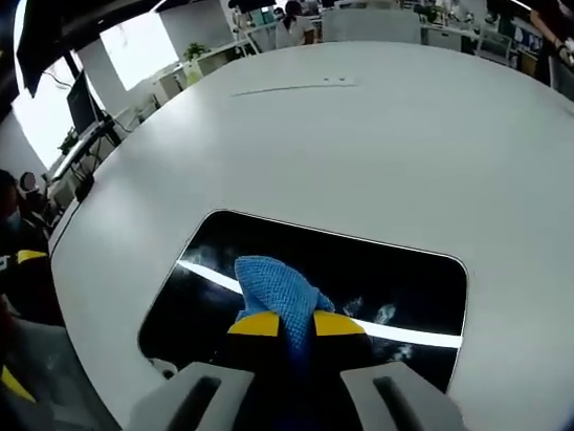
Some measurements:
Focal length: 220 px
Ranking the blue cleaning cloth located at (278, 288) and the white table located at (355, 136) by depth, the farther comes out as the white table.
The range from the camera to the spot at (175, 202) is 0.252 m.
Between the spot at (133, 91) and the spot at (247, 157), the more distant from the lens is the spot at (133, 91).
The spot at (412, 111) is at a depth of 0.255 m.
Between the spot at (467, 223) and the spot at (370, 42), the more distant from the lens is the spot at (370, 42).
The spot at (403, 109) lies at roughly 0.262 m from the camera.
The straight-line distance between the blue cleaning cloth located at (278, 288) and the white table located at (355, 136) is 0.208 m.
